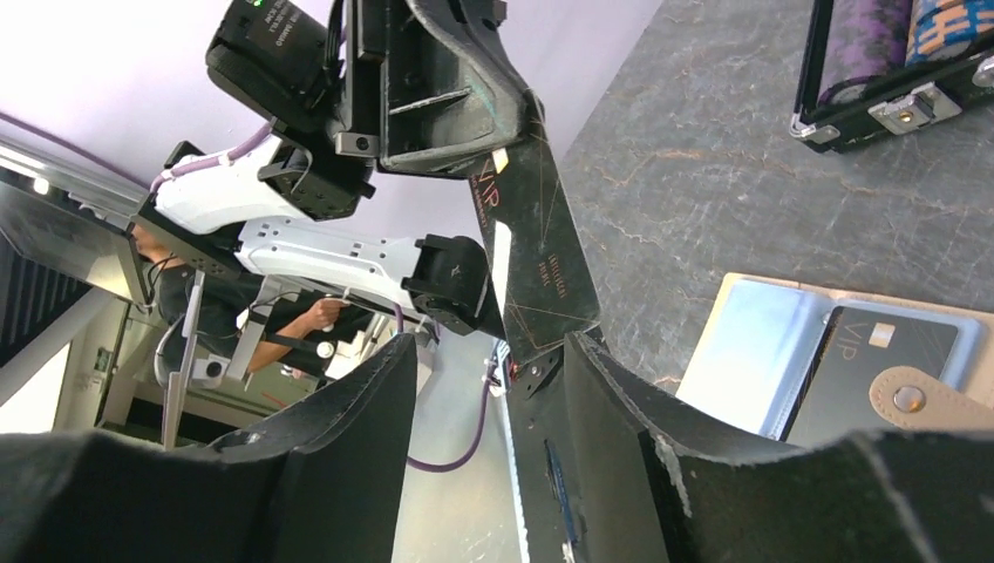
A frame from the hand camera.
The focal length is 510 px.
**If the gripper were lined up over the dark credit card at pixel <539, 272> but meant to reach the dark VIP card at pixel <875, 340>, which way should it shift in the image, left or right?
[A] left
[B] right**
B

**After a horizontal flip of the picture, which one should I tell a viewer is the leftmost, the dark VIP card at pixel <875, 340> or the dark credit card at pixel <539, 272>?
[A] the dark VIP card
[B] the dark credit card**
A

